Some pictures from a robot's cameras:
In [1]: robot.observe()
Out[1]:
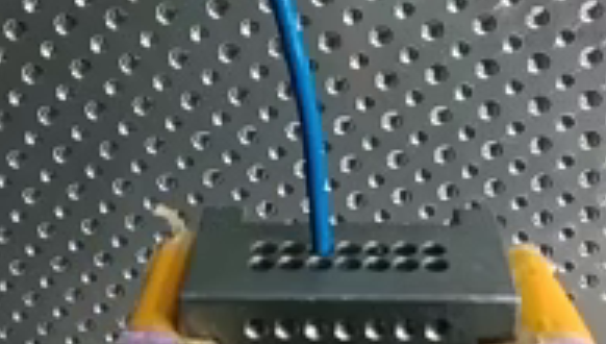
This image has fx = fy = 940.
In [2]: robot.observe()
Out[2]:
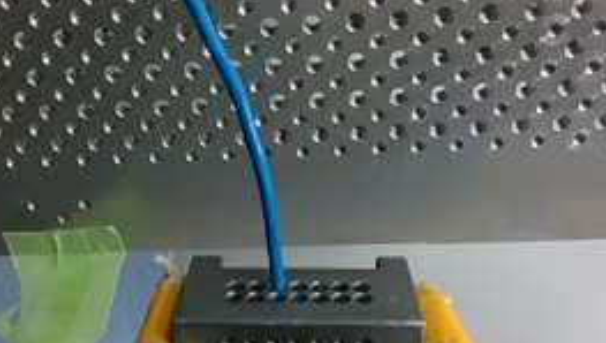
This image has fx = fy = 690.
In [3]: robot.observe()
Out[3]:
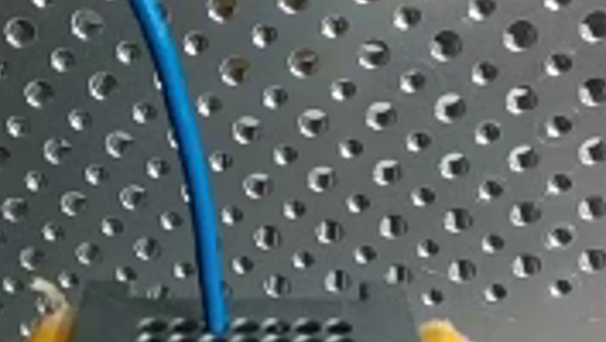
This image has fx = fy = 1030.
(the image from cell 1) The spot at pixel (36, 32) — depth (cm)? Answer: Estimated at 36.9 cm.
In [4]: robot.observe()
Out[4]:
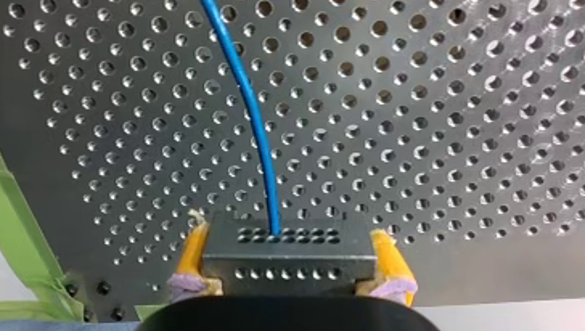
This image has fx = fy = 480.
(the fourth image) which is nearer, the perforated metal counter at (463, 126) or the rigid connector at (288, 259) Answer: The rigid connector is nearer the lens.
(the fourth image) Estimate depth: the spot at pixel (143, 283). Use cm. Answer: The depth is 38.4 cm.
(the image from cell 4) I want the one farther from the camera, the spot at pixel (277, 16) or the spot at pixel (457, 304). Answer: It's the spot at pixel (457, 304).
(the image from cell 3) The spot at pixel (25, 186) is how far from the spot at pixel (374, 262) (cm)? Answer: Around 11.5 cm, point to point.
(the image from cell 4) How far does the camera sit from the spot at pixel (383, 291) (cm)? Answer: 11.5 cm or so.
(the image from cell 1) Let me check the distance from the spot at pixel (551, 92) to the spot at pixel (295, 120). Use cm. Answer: About 10.5 cm apart.
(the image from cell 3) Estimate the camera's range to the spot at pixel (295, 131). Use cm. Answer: I'd say 31.1 cm.
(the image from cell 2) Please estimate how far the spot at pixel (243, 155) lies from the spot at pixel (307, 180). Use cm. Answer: roughly 3.8 cm
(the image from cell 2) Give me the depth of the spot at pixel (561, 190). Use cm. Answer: Maybe 37.8 cm.
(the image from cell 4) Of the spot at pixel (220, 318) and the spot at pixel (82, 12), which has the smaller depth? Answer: The spot at pixel (220, 318) is nearer the lens.
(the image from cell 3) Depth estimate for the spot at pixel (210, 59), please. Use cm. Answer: About 29.9 cm from the camera.
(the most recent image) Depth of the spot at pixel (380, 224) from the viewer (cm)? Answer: 33.7 cm, roughly.
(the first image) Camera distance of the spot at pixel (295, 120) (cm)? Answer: Somewhere near 38.8 cm.
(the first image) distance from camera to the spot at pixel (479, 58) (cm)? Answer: About 36.7 cm from the camera.
